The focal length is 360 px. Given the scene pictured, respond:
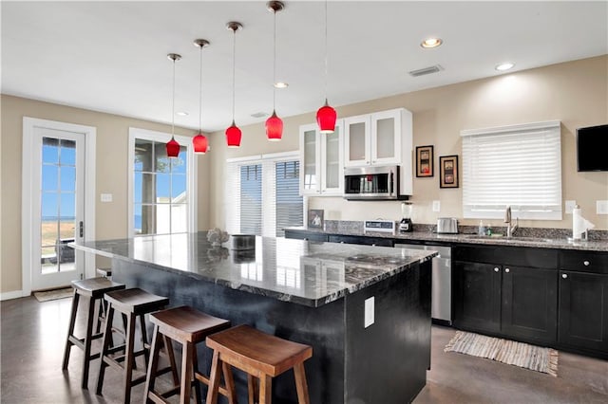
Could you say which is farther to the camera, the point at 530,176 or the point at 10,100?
the point at 10,100

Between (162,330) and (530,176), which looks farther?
(530,176)

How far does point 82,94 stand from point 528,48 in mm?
4827

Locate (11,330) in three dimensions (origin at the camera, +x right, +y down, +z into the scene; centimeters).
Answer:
(-276, 122, 339)

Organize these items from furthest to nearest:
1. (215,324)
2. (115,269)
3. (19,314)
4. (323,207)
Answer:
(323,207) → (19,314) → (115,269) → (215,324)

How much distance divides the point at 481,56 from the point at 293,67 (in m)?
1.74

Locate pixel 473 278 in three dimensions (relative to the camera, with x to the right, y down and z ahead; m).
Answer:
(1.58, 0.71, 3.34)

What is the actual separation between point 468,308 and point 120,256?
3013 mm

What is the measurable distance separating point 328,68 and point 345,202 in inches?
75.2

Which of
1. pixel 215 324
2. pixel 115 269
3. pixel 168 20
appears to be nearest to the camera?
pixel 215 324

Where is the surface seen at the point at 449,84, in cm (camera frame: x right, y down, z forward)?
(163, -131, 400)

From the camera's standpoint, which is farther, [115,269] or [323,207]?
[323,207]

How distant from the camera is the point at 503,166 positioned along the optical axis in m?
3.70

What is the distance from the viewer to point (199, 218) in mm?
6578

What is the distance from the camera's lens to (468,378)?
8.36ft

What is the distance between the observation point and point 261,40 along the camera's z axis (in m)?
2.94

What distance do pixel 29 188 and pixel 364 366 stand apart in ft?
16.0

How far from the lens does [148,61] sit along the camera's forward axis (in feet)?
11.0

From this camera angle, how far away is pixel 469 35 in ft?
9.32

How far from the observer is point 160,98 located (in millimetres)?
4535

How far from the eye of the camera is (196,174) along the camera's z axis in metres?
6.50

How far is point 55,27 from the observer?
2732mm

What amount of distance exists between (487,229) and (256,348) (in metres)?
3.06
